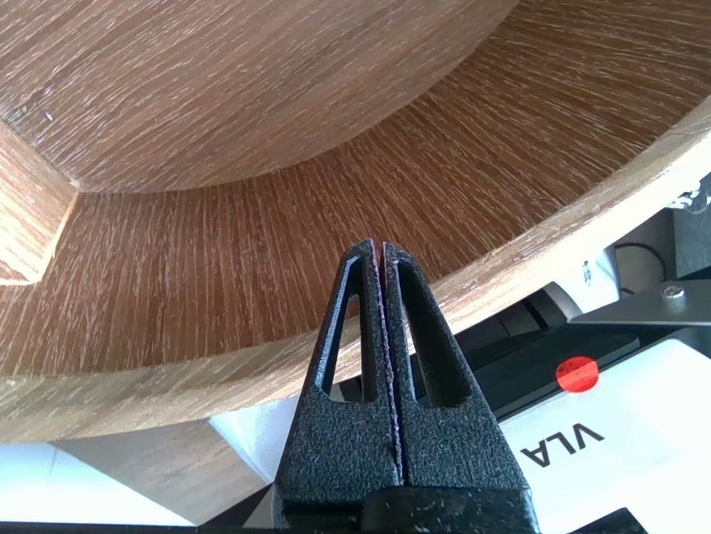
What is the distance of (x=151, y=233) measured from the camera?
7.38 inches

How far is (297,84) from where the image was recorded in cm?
19.7

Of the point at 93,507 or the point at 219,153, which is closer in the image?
the point at 219,153

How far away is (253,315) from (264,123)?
3.59 inches

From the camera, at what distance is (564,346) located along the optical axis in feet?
0.787

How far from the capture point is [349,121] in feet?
0.690

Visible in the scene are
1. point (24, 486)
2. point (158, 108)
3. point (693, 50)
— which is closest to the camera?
point (693, 50)

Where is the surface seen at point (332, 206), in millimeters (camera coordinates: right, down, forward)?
(-9, -23, 186)

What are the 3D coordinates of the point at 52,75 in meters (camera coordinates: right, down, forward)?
(-0.112, -0.071, 0.172)

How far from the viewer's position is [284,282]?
16.3cm

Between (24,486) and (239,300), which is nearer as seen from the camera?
(239,300)

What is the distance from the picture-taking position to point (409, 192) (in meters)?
0.177

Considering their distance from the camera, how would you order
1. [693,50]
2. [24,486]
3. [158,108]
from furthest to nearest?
1. [24,486]
2. [158,108]
3. [693,50]

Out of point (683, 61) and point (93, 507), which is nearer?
point (683, 61)

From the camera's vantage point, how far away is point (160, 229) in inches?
7.48

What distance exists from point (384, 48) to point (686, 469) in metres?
0.195

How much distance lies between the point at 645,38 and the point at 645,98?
0.026m

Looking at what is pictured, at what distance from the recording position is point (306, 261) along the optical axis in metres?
0.168

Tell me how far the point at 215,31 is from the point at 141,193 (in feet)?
0.251

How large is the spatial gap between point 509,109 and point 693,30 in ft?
0.188

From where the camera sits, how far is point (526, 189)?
156mm

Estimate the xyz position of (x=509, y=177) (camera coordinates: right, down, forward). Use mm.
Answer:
(51, -30, 162)

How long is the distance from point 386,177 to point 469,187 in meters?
0.034
